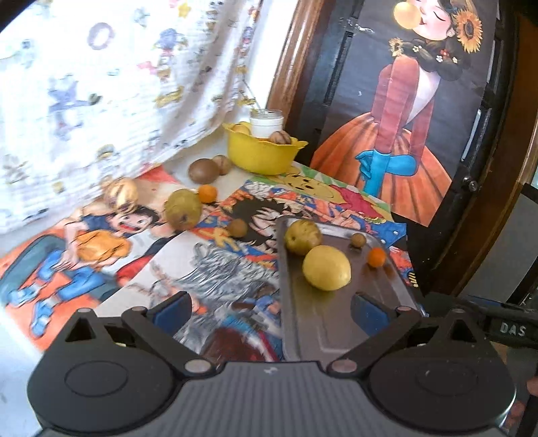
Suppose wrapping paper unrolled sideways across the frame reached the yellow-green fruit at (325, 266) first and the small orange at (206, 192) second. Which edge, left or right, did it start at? right
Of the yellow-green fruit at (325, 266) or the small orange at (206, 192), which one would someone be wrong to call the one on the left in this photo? the yellow-green fruit
